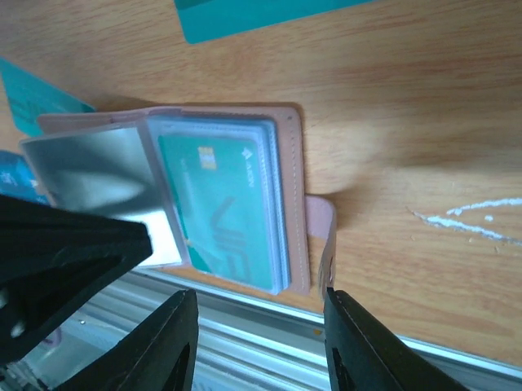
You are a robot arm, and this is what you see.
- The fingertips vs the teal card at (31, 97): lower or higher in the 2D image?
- lower
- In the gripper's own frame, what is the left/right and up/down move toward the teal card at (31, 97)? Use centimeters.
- left: 14.9 cm, then up: 3.9 cm
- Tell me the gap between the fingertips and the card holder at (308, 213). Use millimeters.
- 66 mm
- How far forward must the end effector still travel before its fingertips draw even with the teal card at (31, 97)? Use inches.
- 5.5 in
